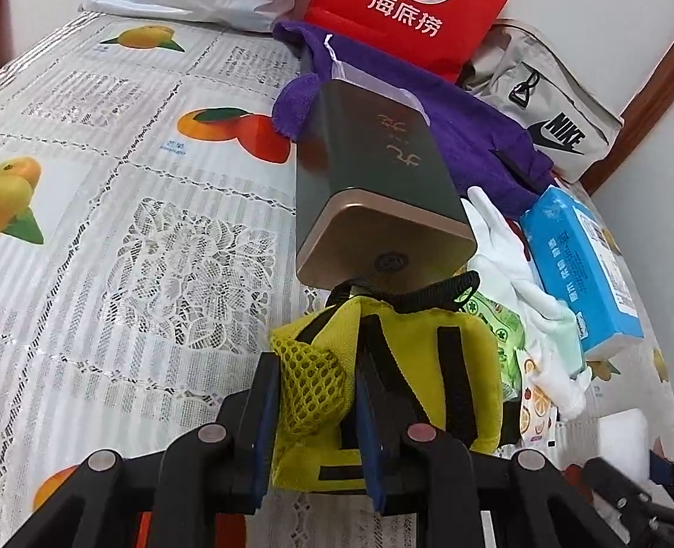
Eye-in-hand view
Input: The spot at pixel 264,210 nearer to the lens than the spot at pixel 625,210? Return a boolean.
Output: true
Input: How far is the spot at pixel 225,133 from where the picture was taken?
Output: It's about 23.1 centimetres away.
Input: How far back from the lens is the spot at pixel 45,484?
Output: The spot at pixel 45,484 sits about 8.5 centimetres away.
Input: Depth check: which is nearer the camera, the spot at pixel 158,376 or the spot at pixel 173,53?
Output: It looks like the spot at pixel 158,376 is nearer.
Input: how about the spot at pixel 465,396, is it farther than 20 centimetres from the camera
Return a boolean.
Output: false
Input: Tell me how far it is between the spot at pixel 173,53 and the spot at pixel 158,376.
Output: 29.3 centimetres or so.
